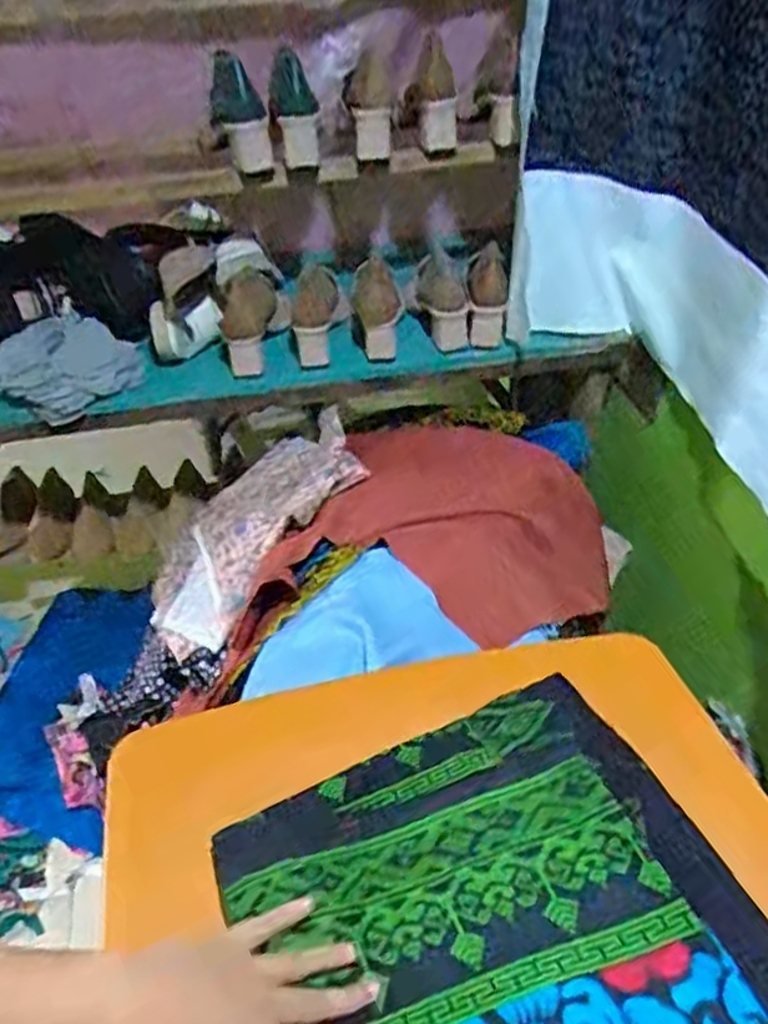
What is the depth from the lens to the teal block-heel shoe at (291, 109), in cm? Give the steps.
Edge pixels: (280, 47), (313, 171)
Real span across the line of sight ~ 15.9 cm
Span in pixels = sqrt((313 - 280)**2 + (171 - 47)**2) = 128 px
Focal length ~ 790 px
Depth = focal length * real span / span in pixels = 790 * 15.9 / 128 = 98.1 cm
